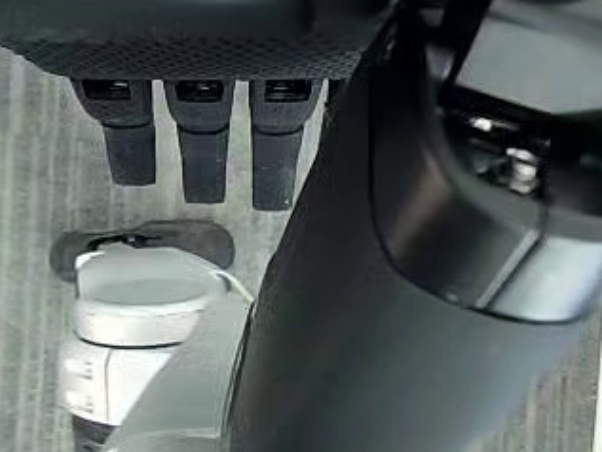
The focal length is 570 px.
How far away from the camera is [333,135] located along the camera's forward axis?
2.62 inches

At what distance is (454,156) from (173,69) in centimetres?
5.5

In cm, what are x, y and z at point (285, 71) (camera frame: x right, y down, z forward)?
(-0.2, -2.5, 9.0)

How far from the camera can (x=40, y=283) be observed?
0.55m

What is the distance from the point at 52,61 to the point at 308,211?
53mm

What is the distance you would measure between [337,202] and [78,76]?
61 millimetres

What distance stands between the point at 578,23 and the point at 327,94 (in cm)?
10.1

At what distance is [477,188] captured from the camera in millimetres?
55

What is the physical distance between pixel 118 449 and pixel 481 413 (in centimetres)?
9.4

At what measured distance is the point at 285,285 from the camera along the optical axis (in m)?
0.08

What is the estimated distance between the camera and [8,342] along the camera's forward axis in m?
0.55

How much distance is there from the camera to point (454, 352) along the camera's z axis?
0.06 metres

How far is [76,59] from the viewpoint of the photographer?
0.292ft

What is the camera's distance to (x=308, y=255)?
0.07 metres

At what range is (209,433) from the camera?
0.14 metres

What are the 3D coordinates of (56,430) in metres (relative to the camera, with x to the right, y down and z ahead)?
(-0.246, 0.204, 0.577)

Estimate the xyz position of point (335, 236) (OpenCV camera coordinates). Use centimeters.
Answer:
(0.4, 0.1, 6.5)
